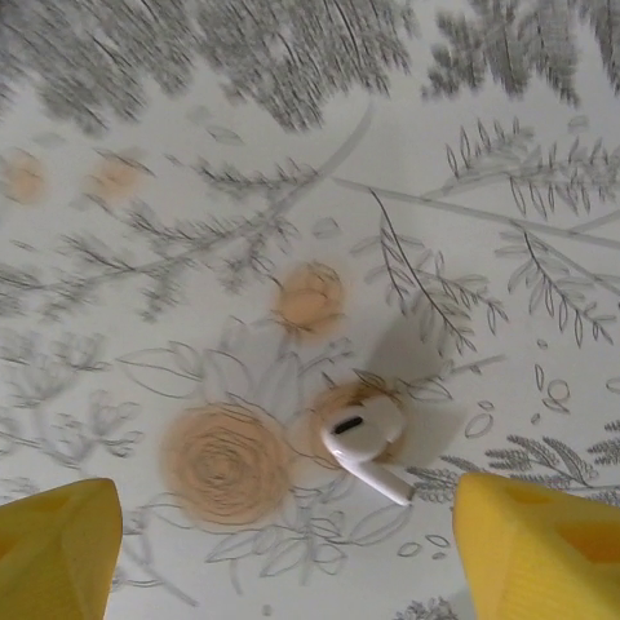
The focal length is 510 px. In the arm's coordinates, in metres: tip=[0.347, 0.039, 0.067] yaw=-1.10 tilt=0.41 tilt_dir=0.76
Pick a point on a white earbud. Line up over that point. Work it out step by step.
White earbud: at (359, 433)
Spot straight below the gripper: (307, 422)
Gap right in the image ≈ 0.015 m
Gap up in the image ≈ 0.000 m
Image right, in the arm's axes = (cos(yaw), sin(yaw)) = (cos(-1.10), sin(-1.10)) = (0.454, -0.891)
Image up, in the arm's axes = (-sin(yaw), cos(yaw)) = (0.891, 0.454)
Move = gap right · image right + gap up · image up = 0.015 · (0.454, -0.891) + 0.000 · (0.891, 0.454) = (0.007, -0.013) m
Goal = tip + move = (0.347, 0.039) + (0.007, -0.013) = (0.354, 0.026) m
Distance to move = √(0.007² + (-0.013)²) = 0.015 m
Lined up already (within 0.02 m)? 0.015 < 0.02, so yes
